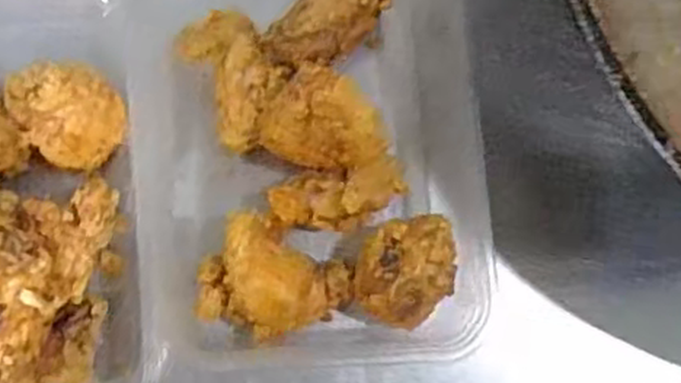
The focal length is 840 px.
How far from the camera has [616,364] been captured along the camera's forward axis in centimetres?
45.6

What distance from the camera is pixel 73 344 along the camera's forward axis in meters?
0.41

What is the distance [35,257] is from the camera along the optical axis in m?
0.38

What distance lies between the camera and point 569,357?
455mm

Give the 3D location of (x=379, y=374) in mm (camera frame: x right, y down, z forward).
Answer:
(19, 95, 449)

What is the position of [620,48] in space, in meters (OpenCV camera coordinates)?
(0.133, -0.068, 0.397)

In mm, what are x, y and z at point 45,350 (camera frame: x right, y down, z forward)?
(-139, 74, 397)

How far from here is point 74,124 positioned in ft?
1.40

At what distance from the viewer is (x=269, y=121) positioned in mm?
424

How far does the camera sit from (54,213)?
1.328ft

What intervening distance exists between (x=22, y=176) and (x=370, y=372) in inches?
8.32

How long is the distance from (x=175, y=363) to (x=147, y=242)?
65mm

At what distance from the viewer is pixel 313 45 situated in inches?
17.12

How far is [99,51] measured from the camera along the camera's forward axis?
47.8 centimetres
